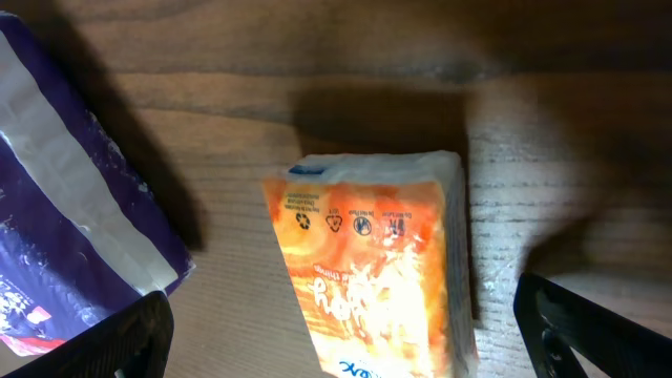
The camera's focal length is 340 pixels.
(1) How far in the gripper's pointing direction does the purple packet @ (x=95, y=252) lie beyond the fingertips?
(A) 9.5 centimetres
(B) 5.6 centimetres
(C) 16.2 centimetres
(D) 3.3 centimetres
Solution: (D)
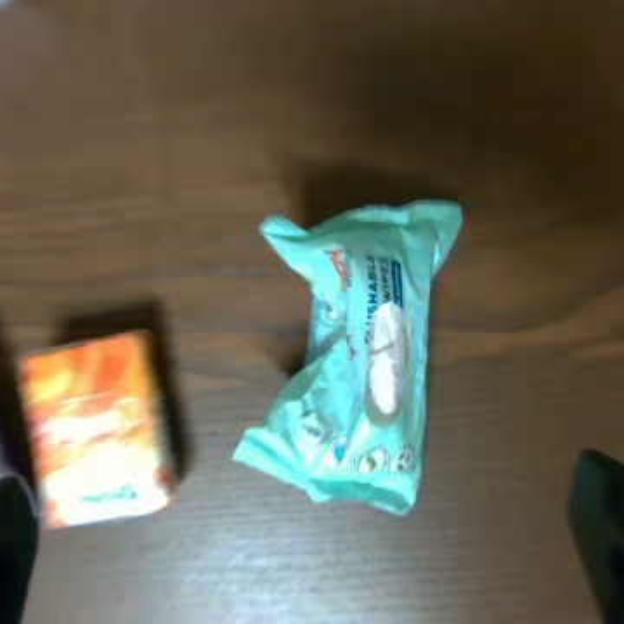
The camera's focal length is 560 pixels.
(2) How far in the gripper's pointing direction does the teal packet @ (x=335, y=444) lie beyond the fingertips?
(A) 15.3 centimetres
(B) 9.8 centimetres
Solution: (B)
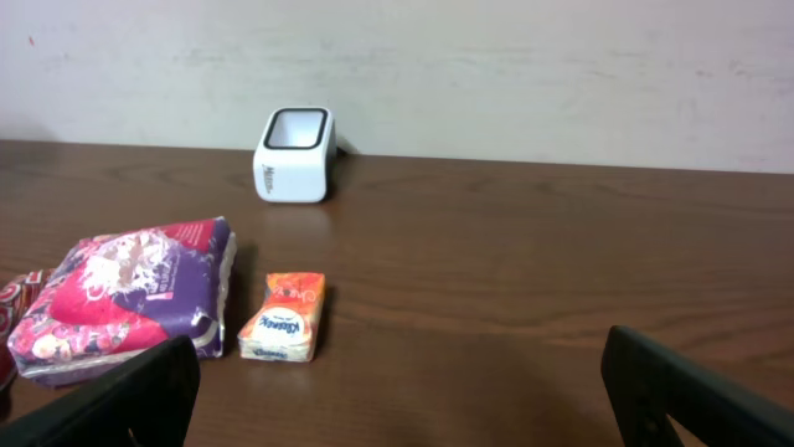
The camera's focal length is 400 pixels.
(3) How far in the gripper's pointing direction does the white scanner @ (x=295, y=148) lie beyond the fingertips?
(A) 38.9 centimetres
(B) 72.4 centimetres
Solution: (A)
